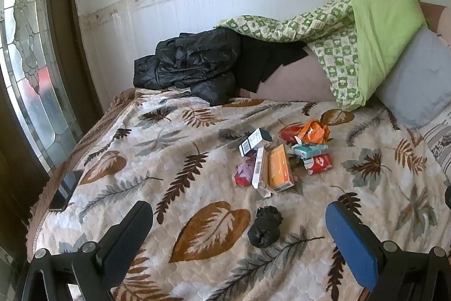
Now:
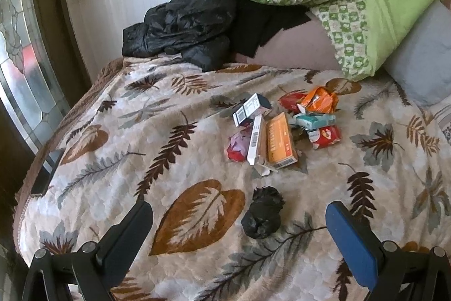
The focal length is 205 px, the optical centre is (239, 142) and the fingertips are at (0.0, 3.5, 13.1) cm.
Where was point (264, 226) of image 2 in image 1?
[266, 236]
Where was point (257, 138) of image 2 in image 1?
[260, 166]
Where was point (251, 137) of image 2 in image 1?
[255, 165]
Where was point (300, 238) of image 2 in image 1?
[296, 246]
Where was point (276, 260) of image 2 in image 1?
[277, 264]
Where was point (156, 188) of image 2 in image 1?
[174, 208]
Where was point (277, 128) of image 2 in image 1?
[276, 158]
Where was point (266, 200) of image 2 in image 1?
[268, 216]
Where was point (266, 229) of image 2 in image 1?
[268, 239]
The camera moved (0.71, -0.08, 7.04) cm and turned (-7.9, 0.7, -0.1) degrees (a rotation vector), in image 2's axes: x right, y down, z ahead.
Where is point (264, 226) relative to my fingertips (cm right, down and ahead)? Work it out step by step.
Same point in image 1: (266, 236)
Lens distortion: too large to triangulate
Depth ≈ 24.9 cm
Right of the camera ≈ 3.2 cm
Down from the camera ≈ 10.8 cm
Offset = (right, down, depth) - fingertips = (3.2, 10.8, 24.9) - (0.0, 3.5, 13.1) = (3.2, 7.3, 11.8) cm
Would the fingertips close on that exact spot? no
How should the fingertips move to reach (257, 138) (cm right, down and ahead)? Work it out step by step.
Same point in image 1: (260, 166)
Lens distortion: small
Corrected for the turn = (260, 166) rotated by (7.9, -0.7, 0.1) degrees = (257, 138)
Shift in x = 257 - 257 = 0 px, too small to triangulate
Depth ≈ 35.3 cm
Right of the camera = (x - centre x) * depth / focal length = (257 - 239) * 35.3 / 205 = 3.1 cm
Down from the camera = (y - centre y) * depth / focal length = (138 - 142) * 35.3 / 205 = -0.7 cm
Offset = (right, down, depth) - fingertips = (3.1, -0.7, 35.3) - (0.0, 3.5, 13.1) = (3.1, -4.2, 22.2) cm
Would the fingertips close on that exact spot? no
